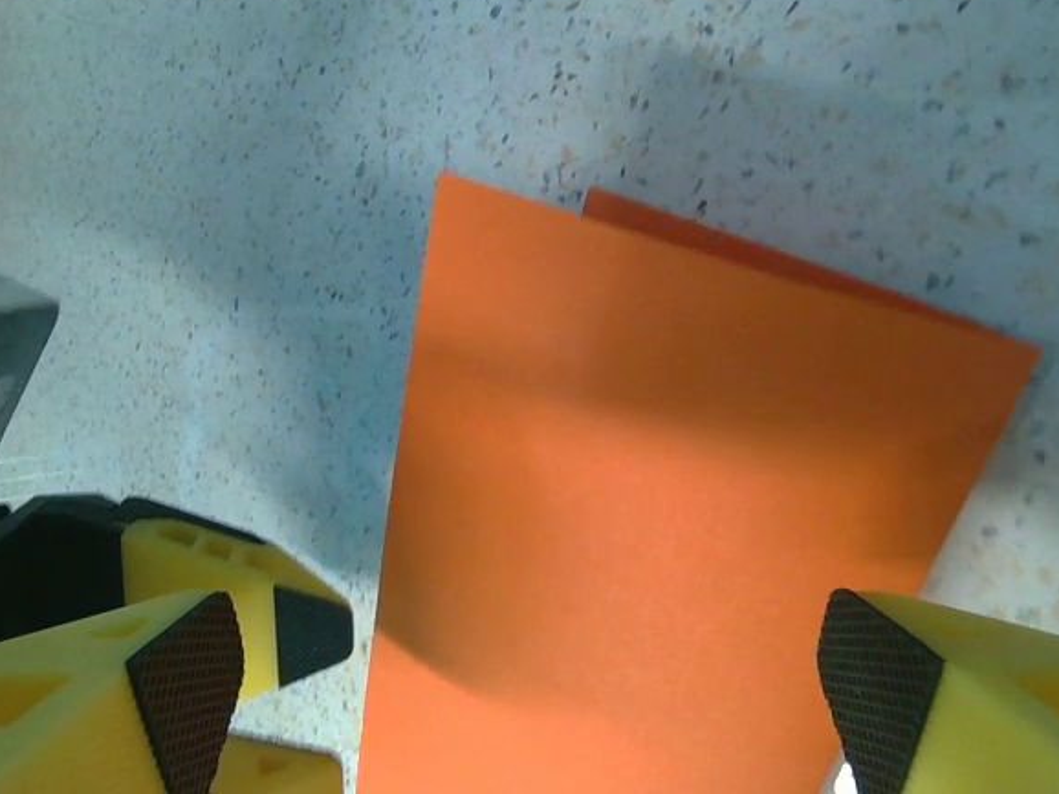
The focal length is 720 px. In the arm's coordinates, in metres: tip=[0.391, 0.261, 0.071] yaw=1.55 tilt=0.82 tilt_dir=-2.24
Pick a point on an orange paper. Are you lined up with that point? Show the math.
Orange paper: pixel (665, 441)
Where the gripper would land, going straight down: (697, 552)
Gap right in the image ≈ -0.004 m
Gap up in the image ≈ 0.020 m
Image right, in the arm's axes = (cos(yaw), sin(yaw)) = (cos(1.55), sin(1.55)) = (0.021, 1.000)
Image up, in the arm's axes = (-sin(yaw), cos(yaw)) = (-1.000, 0.021)
Move = gap right * image right + gap up * image up = -0.004 * (0.021, 1.000) + 0.020 * (-1.000, 0.021) = (-0.020, -0.004) m
Goal = tip + move = (0.391, 0.261) + (-0.020, -0.004) = (0.371, 0.257) m
Distance to move = sqrt((-0.020)^2 + (-0.004)^2) = 0.02040 m
Lined up (within 0.02 m)? 0.02040 >= 0.02, so no
